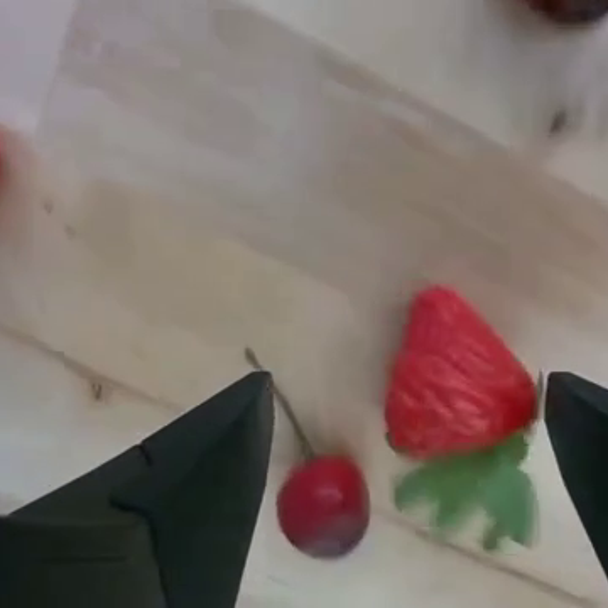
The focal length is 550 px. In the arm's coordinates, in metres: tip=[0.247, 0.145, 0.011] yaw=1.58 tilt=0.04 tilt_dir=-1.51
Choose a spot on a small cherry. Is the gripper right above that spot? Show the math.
Small cherry: pixel (325, 504)
Where the gripper would land: (424, 395)
Offset right in the picture ~ -0.021 m
Offset up in the picture ~ -0.030 m
Picture right, in the arm's axes = (cos(yaw), sin(yaw)) = (cos(1.58), sin(1.58)) = (-0.009, 1.000)
Picture up, in the arm's axes = (-sin(yaw), cos(yaw)) = (-1.000, -0.009)
Move = offset right * picture right + offset up * picture up = -0.021 * (-0.009, 1.000) + (-0.030) * (-1.000, -0.009) = (0.030, -0.021) m
Target = tip + move = (0.247, 0.145) + (0.030, -0.021) = (0.277, 0.124) m
Length of the move = sqrt(0.030**2 + (-0.021)**2) = 0.037 m
Lined up (within 0.02 m)? 0.037 >= 0.02, so no
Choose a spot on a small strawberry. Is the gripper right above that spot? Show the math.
Small strawberry: pixel (463, 389)
Where the gripper would land: (424, 395)
Offset right in the picture ~ 0.007 m
Offset up in the picture ~ 0.002 m
Picture right, in the arm's axes = (cos(yaw), sin(yaw)) = (cos(1.58), sin(1.58)) = (-0.009, 1.000)
Picture up, in the arm's axes = (-sin(yaw), cos(yaw)) = (-1.000, -0.009)
Move = offset right * picture right + offset up * picture up = 0.007 * (-0.009, 1.000) + 0.002 * (-1.000, -0.009) = (-0.002, 0.007) m
Target = tip + move = (0.247, 0.145) + (-0.002, 0.007) = (0.245, 0.152) m
Length of the move = sqrt((-0.002)**2 + 0.007**2) = 0.007 m
Lined up (within 0.02 m)? 0.007 < 0.02, so yes
